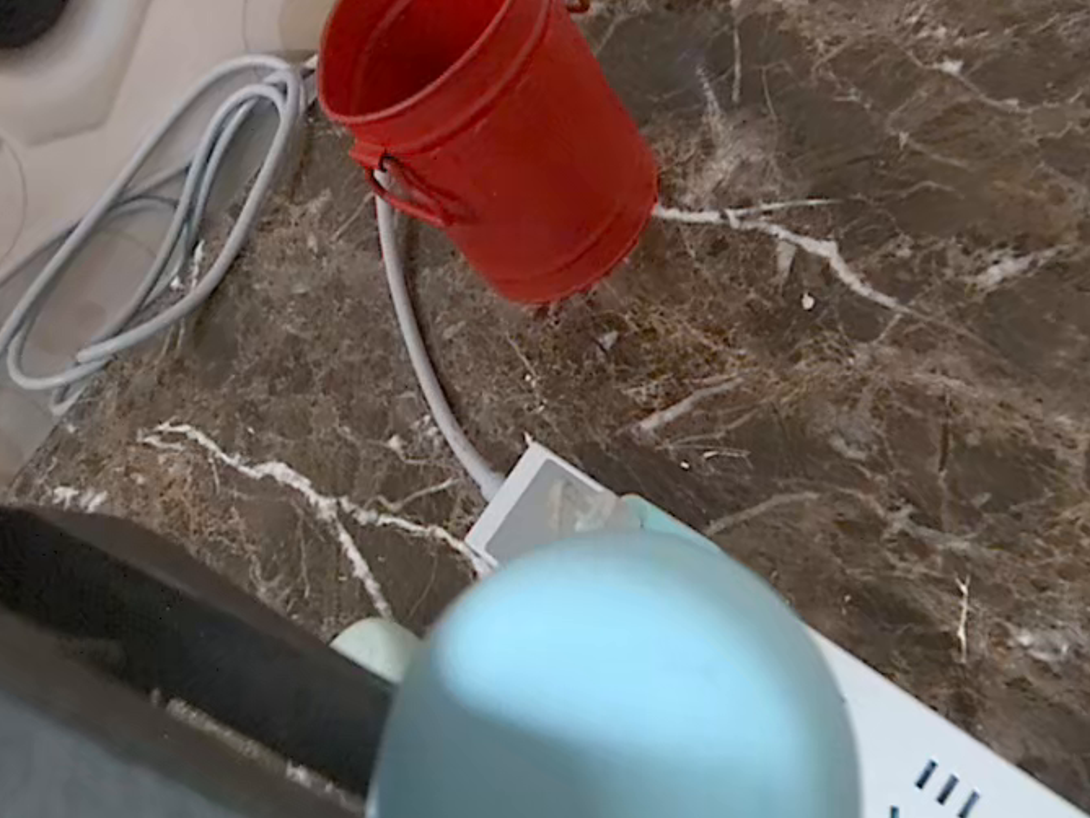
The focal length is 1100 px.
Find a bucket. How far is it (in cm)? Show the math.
Location: (496, 144)
Opposite edges: (377, 192), (587, 45)
Apparent span = sqrt((587 - 377)**2 + (192 - 45)**2) = 256 px
Actual span ~ 9.3 cm
Depth = focal length * actual span / apparent span = 1100 * 9.3 / 256 = 40.0 cm
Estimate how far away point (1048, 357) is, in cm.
35.2
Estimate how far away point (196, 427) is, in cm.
54.9
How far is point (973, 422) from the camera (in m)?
0.354
